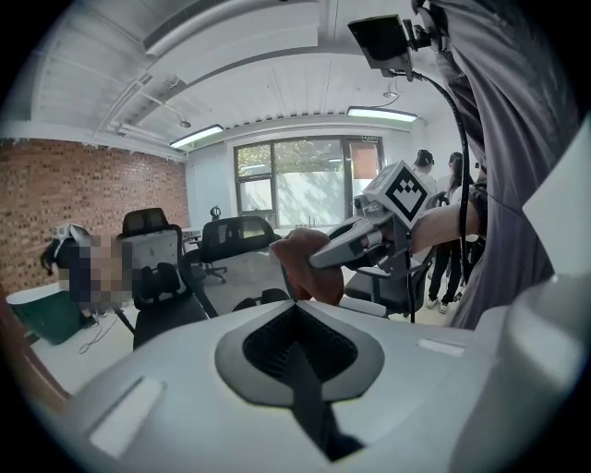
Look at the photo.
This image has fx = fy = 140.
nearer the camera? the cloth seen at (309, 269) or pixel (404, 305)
the cloth seen at (309, 269)

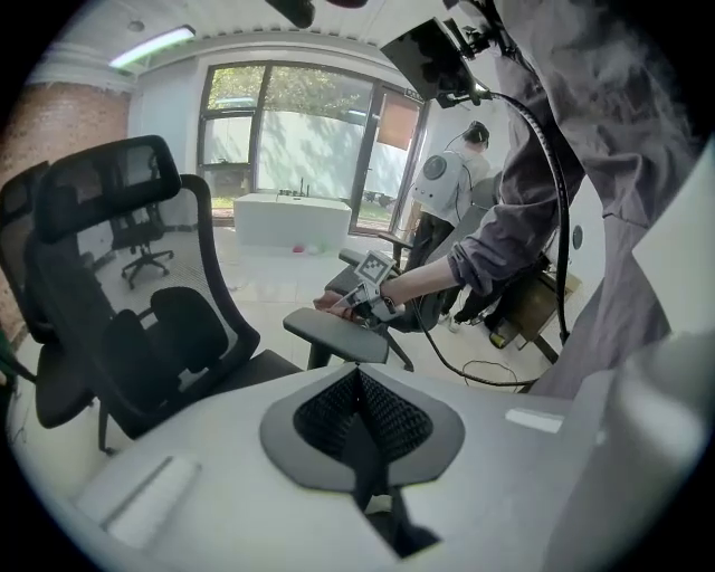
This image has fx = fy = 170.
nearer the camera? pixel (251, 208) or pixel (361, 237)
pixel (251, 208)

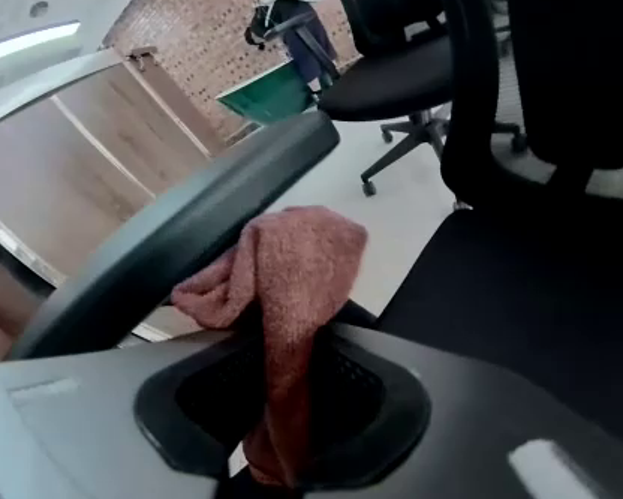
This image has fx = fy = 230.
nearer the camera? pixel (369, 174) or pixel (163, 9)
pixel (369, 174)

